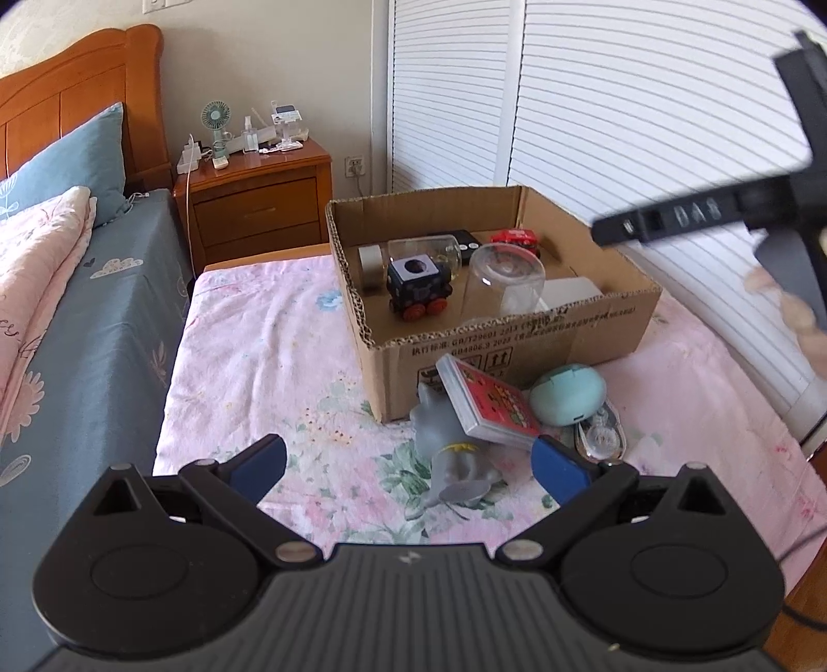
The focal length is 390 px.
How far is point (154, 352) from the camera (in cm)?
58.0
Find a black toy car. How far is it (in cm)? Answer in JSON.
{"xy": [420, 288], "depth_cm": 29.7}
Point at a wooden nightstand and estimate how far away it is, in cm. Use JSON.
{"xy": [265, 201], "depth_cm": 101.8}
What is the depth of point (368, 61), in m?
1.18
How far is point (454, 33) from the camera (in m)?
0.79
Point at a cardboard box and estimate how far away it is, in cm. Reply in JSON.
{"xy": [604, 327], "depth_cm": 27.3}
